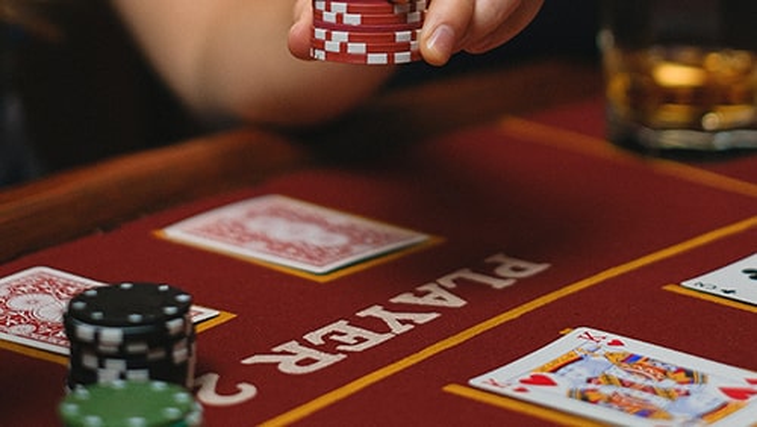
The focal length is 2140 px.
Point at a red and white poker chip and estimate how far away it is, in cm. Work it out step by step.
Position in the image: (367, 56)
Opposite edges: (311, 55), (420, 58)
Apparent span = sqrt((420 - 311)^2 + (58 - 55)^2) = 109 px
Real span ≈ 3.8 cm
Depth = focal length * real span / apparent span = 2140 * 3.8 / 109 = 74.6 cm
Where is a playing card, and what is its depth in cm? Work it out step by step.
Position in the image: (292, 233)
Opposite edges: (162, 230), (423, 239)
Apparent span = sqrt((423 - 162)^2 + (239 - 230)^2) = 261 px
Real span ≈ 10.5 cm
Depth = focal length * real span / apparent span = 2140 * 10.5 / 261 = 86.1 cm
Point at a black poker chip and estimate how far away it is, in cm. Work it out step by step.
Position in the image: (130, 335)
Opposite edges: (68, 336), (194, 333)
Apparent span = sqrt((194 - 68)^2 + (336 - 333)^2) = 126 px
Real span ≈ 4.0 cm
Depth = focal length * real span / apparent span = 2140 * 4.0 / 126 = 67.9 cm
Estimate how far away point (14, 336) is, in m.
0.74
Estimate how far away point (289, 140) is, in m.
0.98
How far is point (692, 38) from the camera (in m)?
1.02
